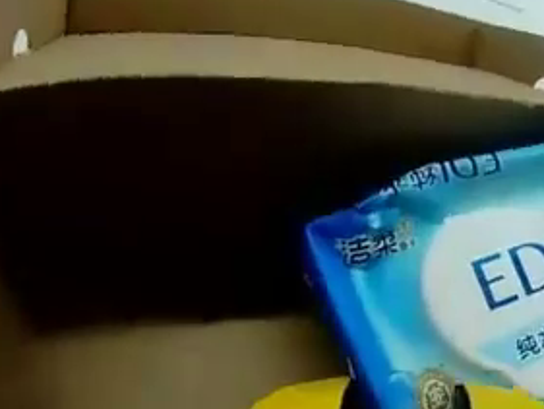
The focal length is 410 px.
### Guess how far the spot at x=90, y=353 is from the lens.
about 13.3 cm

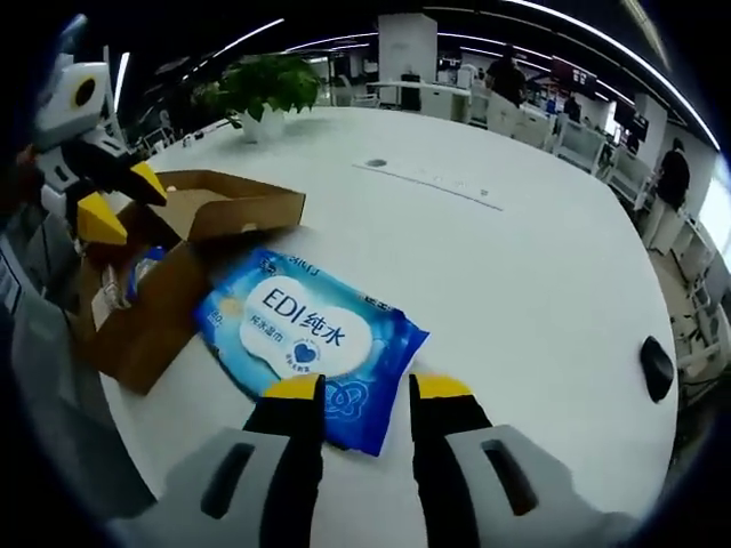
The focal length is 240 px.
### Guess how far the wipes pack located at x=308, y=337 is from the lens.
about 16.5 cm

